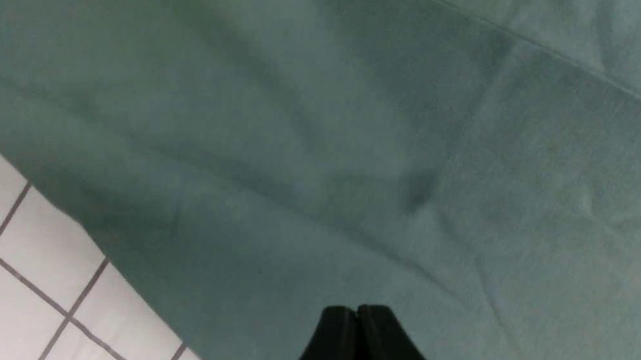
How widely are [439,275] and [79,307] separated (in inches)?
6.00

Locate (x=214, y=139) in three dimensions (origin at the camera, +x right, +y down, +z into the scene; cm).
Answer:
(-4.4, -1.7, 24.2)

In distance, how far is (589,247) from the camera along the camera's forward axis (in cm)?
20.9

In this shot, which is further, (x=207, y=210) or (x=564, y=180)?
(x=207, y=210)

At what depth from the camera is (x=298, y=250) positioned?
233 millimetres

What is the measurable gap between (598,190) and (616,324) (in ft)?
0.159

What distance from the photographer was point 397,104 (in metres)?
0.225

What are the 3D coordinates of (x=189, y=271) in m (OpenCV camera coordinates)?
(-0.054, 0.038, 0.242)

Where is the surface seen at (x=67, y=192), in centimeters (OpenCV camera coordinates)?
(-10.9, 0.6, 25.6)

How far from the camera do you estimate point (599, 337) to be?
0.207 m

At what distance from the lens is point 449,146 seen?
0.220m

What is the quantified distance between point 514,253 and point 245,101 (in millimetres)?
122

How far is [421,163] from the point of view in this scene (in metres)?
0.222

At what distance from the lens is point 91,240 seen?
0.253 meters

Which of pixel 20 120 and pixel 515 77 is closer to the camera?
pixel 515 77

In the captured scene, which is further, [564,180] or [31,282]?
[31,282]

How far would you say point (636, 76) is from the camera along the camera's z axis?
0.685 ft

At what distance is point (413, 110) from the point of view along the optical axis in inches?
8.81

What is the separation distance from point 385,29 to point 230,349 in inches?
5.57

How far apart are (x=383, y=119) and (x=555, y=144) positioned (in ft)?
0.211

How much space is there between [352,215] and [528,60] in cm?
8.8
